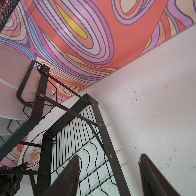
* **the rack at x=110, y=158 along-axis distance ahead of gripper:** 11.4 cm
